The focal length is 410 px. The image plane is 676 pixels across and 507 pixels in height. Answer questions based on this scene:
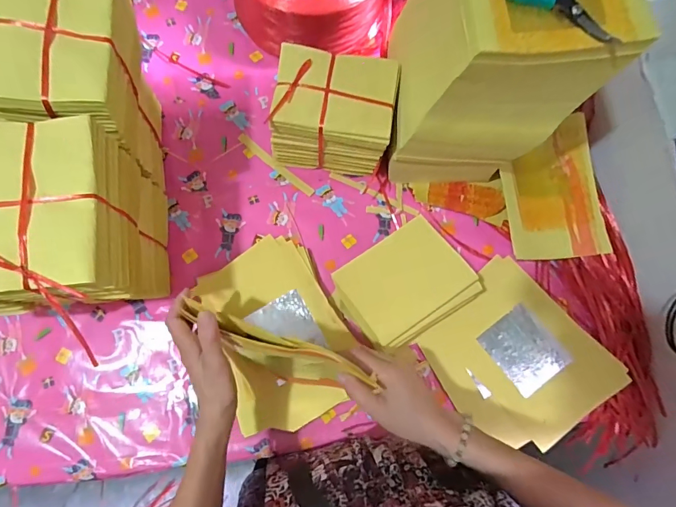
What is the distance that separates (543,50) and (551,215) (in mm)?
329

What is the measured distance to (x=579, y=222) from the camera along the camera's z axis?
25.83 inches

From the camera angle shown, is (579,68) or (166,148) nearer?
(579,68)

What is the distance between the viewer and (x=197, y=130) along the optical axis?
66.6cm

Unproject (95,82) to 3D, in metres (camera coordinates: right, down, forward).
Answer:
(-0.239, -0.168, 0.384)

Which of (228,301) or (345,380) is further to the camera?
(228,301)

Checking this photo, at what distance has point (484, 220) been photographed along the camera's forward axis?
2.180 ft

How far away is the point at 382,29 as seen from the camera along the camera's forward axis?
27.81 inches

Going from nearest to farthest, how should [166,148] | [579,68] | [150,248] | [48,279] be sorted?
[48,279] → [579,68] → [150,248] → [166,148]

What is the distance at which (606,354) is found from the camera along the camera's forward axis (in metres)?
0.602

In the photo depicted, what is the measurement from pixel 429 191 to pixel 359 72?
0.219 m

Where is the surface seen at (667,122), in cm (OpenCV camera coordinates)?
(44.4, -17.8, 58.5)

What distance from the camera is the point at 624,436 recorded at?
1.986 ft

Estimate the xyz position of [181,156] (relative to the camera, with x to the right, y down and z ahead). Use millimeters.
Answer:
(-258, -159, 652)

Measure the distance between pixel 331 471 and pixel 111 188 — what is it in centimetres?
37.1

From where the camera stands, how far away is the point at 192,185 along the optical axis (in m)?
0.644

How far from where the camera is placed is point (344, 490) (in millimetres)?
397

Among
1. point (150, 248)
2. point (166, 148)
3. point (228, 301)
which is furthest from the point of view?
point (166, 148)

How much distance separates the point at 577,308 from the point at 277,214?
47.5 centimetres

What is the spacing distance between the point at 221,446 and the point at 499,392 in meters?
0.405

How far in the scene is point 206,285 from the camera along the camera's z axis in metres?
0.584

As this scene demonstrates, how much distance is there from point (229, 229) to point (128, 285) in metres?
0.224

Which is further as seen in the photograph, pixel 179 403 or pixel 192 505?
pixel 179 403
